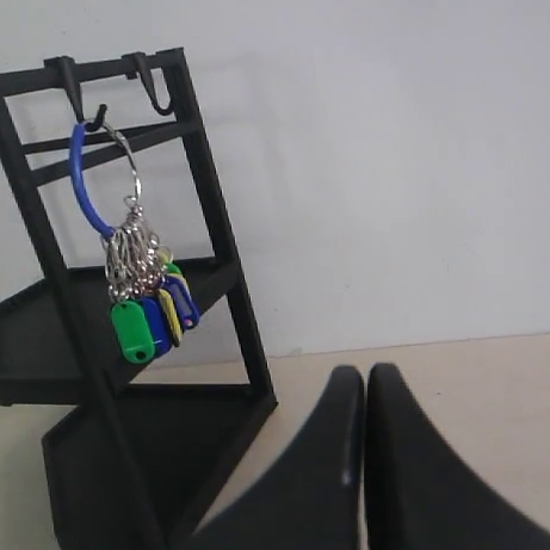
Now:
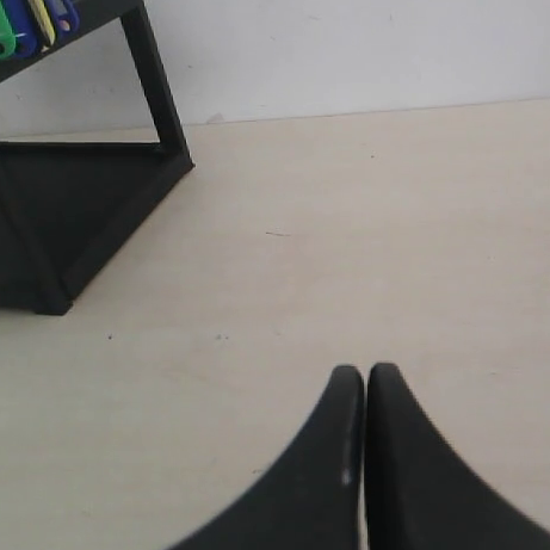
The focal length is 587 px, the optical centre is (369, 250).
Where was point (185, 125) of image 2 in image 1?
[271, 363]
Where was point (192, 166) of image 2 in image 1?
[276, 404]
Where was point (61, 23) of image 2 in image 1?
[186, 321]
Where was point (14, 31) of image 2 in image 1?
[154, 339]
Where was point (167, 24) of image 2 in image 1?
[259, 278]
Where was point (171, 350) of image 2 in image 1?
out of view
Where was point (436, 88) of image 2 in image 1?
[492, 321]
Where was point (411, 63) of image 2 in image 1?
[467, 301]
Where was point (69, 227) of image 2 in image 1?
[171, 474]
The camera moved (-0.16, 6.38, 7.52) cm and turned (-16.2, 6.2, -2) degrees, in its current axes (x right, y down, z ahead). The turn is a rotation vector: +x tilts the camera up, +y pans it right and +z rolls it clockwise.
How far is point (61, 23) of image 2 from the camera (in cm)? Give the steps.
Same point in image 1: (186, 321)
Lens distortion: small
Without the rotation = (186, 321) rotated by (16.2, -6.2, 2) degrees = (112, 145)
Disparity in y = 145 − 23 = 122 px
Pixels from centre = 145 − 250 = -105 px
Depth = (focal length × move down − pixels from centre × move ahead) ÷ disparity = (587 × 6.38 − (-105) × 7.52) ÷ 122 = (3745.06 − (-789.6)) ÷ 122 = 4534.66 ÷ 122 = 37.2 cm
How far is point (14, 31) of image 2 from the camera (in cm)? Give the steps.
Same point in image 1: (154, 339)
Lens distortion: small
Without the rotation = (154, 339) rotated by (16.2, -6.2, 2) degrees = (78, 163)
Disparity in y = 163 − 31 = 132 px
Pixels from centre = 163 − 250 = -87 px
Depth = (focal length × move down − pixels from centre × move ahead) ÷ disparity = (587 × 6.38 − (-87) × 7.52) ÷ 132 = (3745.06 − (-654.24)) ÷ 132 = 4399.3 ÷ 132 = 33.3 cm
